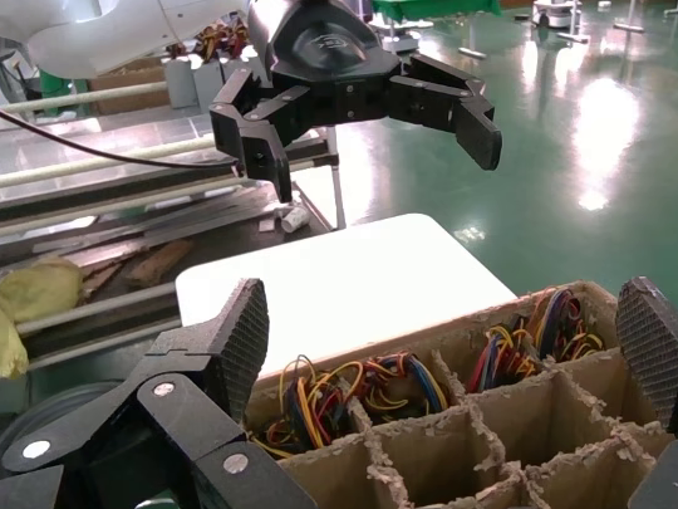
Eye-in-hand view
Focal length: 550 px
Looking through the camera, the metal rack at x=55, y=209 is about 139.2 cm away.
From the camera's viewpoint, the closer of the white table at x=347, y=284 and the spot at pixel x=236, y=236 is the white table at x=347, y=284.
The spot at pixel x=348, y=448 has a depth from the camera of 45.0 cm.
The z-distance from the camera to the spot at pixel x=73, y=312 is 154.1 cm.
